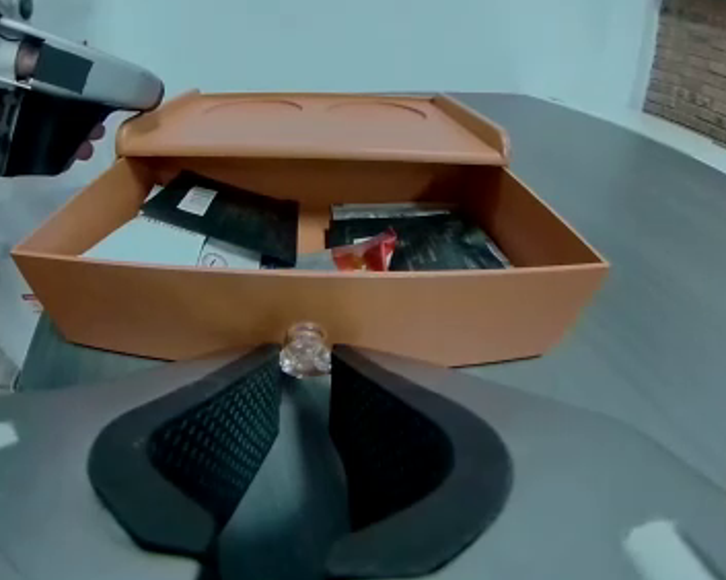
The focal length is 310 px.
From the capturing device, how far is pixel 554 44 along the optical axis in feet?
2.655

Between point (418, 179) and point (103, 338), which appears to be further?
point (418, 179)

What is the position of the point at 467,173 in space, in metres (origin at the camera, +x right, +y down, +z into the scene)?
(0.073, -0.076, 0.200)

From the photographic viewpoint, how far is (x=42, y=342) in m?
0.115

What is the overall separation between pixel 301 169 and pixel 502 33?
96.3 centimetres

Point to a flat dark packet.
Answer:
(216, 212)

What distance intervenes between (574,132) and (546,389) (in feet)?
2.031

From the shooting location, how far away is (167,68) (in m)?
0.424

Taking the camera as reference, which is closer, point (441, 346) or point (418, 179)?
point (441, 346)

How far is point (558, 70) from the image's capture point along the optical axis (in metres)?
0.898

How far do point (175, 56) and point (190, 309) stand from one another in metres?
0.611

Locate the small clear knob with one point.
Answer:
(307, 350)

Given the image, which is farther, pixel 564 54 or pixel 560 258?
pixel 564 54

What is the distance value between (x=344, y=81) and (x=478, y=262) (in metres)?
0.646

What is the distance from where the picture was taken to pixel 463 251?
17.2cm

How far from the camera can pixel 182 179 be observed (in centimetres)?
15.9

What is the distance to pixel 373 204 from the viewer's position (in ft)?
0.672

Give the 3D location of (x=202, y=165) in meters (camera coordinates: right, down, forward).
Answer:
(-0.102, -0.075, 0.169)

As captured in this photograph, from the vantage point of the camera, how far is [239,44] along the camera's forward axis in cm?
45.5
